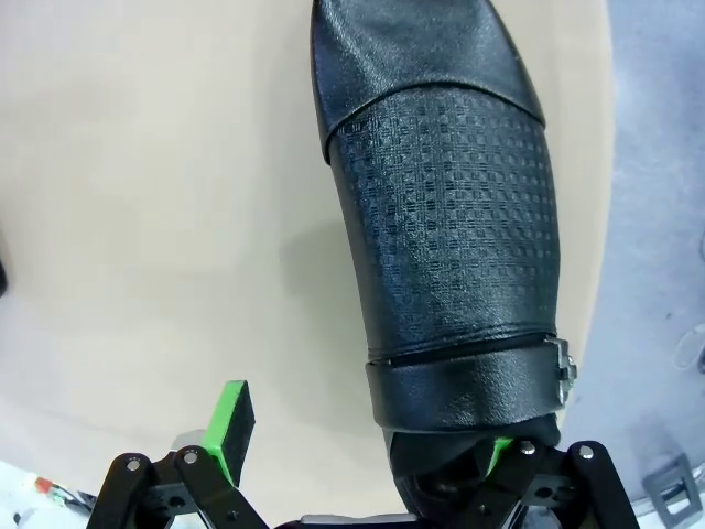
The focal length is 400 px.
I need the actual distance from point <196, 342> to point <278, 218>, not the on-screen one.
Straight line: 9.9 centimetres.
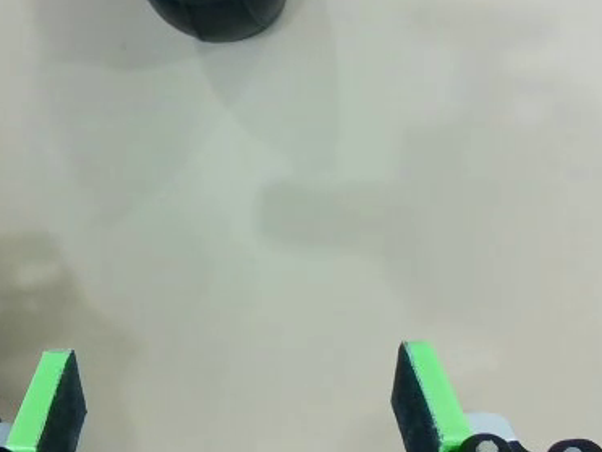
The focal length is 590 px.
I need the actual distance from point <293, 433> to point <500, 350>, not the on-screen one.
Straight line: 13.9 centimetres.
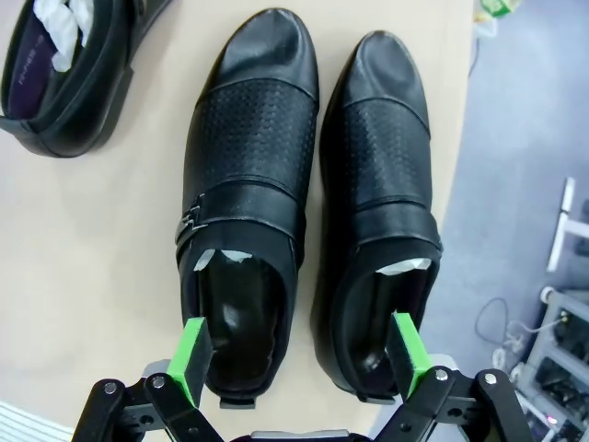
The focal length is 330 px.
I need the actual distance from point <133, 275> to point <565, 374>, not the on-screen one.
Straight line: 226.9 centimetres.
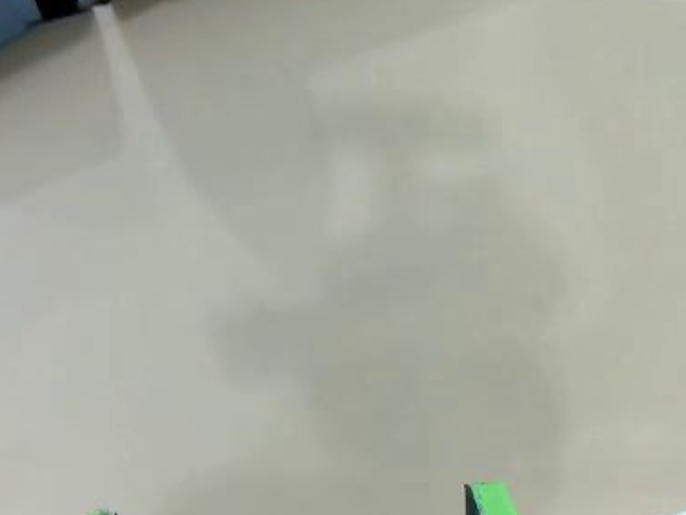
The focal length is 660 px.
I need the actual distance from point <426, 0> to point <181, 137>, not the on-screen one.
Straight line: 14.8 centimetres.
